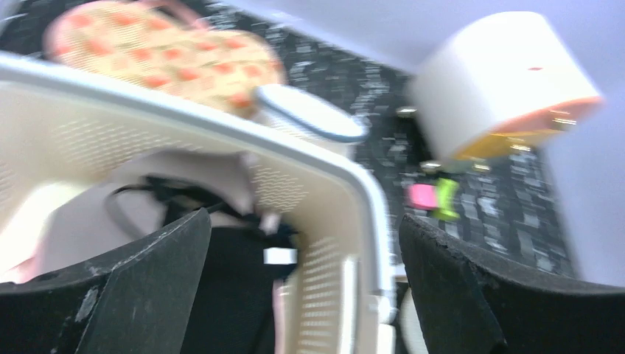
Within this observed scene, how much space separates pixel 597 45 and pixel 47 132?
957mm

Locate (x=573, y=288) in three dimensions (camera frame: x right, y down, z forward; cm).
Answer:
(5.2, 2.1, 6.2)

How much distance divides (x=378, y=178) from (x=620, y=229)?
55.8 cm

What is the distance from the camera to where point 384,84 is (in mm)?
670

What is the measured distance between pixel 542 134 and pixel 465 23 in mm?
280

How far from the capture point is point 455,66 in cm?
49.5

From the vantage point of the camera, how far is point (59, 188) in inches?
14.56

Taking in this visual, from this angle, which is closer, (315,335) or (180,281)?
(180,281)

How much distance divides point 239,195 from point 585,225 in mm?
831

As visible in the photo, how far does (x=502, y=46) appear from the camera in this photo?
45.6 centimetres

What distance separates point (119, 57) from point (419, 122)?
1.779ft

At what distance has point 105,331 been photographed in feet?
0.243

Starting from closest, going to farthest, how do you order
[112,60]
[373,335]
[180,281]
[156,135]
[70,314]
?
[70,314] → [180,281] → [373,335] → [156,135] → [112,60]

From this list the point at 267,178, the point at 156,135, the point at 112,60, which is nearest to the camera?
the point at 156,135

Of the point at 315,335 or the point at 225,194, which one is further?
the point at 315,335

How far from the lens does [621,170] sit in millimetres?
689

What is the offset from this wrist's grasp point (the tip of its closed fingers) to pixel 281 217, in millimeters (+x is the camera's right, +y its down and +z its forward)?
(-31, 31, 268)

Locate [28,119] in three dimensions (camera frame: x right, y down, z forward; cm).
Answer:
(-24.0, -5.2, 27.1)

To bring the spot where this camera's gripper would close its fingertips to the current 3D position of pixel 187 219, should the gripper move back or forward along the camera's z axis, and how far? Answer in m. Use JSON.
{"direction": "back", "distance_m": 0.019}

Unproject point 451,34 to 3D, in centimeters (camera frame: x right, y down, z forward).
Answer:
(30.2, -30.5, 66.1)

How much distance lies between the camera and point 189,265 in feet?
0.410

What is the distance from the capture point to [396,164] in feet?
1.949

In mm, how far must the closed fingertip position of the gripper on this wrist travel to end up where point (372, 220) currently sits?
162

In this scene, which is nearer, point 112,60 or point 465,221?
point 112,60

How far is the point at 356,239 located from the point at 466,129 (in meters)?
0.288

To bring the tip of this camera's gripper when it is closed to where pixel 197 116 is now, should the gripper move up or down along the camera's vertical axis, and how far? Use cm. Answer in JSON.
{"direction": "up", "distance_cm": 7.2}

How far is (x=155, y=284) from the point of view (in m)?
0.098
